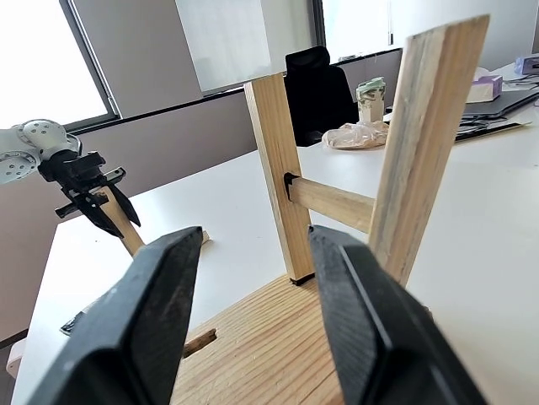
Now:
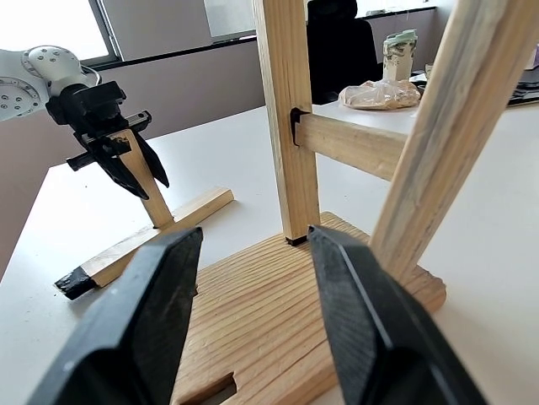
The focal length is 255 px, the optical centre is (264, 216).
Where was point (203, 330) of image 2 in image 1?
[225, 371]
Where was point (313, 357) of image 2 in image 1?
[325, 387]
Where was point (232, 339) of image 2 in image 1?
[253, 377]
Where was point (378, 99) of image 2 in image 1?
[357, 140]
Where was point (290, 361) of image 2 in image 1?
[305, 392]
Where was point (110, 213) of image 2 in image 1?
[122, 265]
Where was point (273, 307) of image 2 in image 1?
[285, 344]
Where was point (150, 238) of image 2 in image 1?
hidden
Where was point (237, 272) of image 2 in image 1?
[250, 315]
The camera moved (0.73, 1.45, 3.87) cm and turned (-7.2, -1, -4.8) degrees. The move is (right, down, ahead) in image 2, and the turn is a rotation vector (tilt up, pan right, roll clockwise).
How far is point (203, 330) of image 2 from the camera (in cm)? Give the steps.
Same point in image 1: (225, 371)
Lens distortion: small
Without the rotation = (225, 371) rotated by (7.2, 1, 4.8) degrees = (221, 326)
Parallax in x = 221 - 203 = 18 px
Pixels from centre = 221 - 264 = -43 px
Depth = (focal length * move right - pixels from centre * move ahead) / parallax = (255 * 0.73 - (-43) * 3.87) / 18 = (186.15 - (-166.41)) / 18 = 352.56 / 18 = 19.6 cm
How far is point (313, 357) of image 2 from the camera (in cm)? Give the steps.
Same point in image 1: (325, 387)
Lens distortion: small
Without the rotation = (325, 387) rotated by (7.2, 1, 4.8) degrees = (313, 349)
Parallax in y = 349 - 357 = -8 px, too small to triangulate
Depth by eye ≈ 15.9 cm
